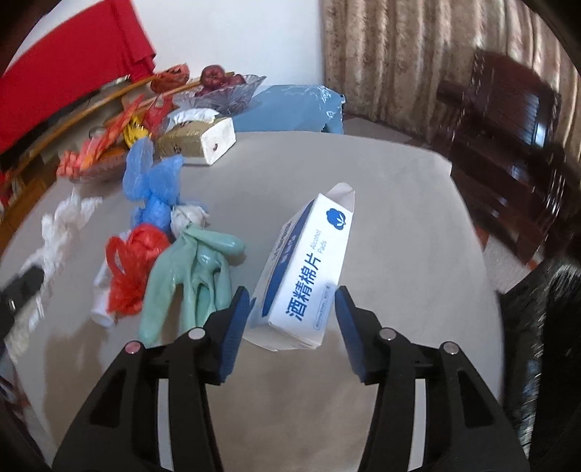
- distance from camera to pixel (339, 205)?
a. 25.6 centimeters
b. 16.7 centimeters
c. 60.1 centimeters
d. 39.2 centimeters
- b
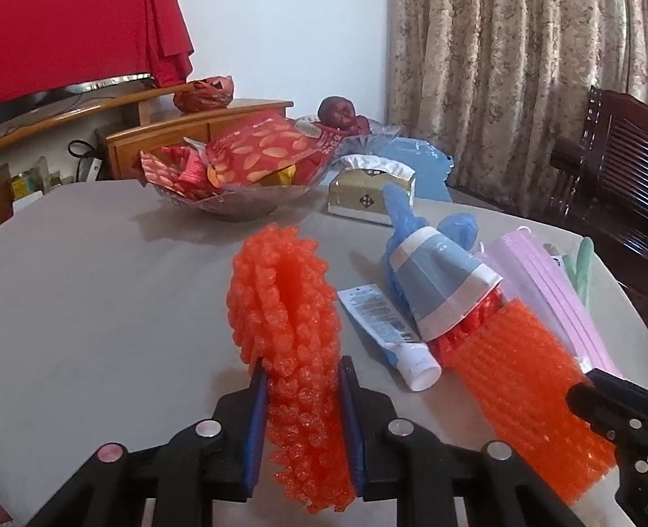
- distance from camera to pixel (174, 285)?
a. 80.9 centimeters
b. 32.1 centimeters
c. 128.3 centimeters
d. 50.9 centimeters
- b
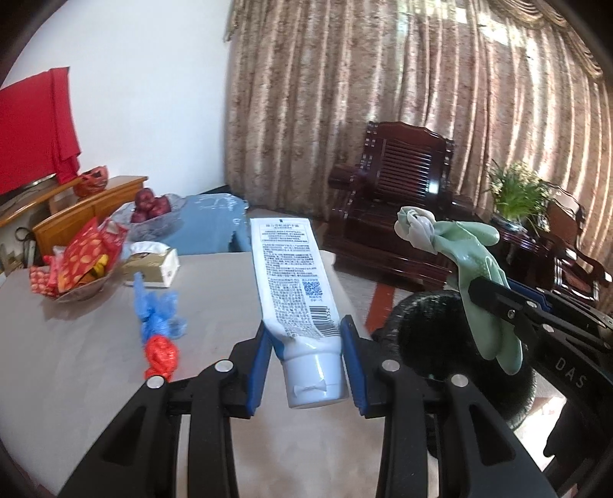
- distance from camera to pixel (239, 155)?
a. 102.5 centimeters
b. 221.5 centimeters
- b
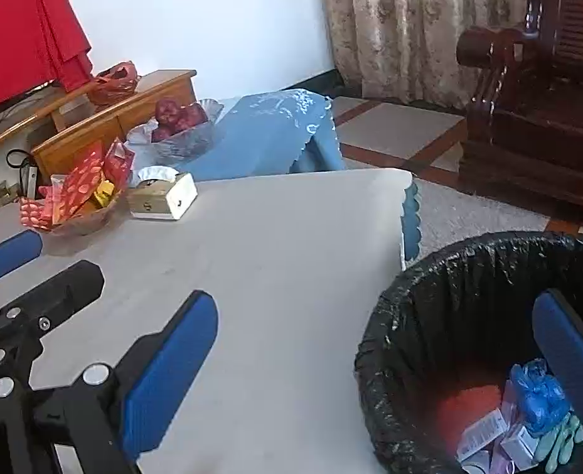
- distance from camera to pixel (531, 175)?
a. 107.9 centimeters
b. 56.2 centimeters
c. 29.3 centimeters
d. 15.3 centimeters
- a
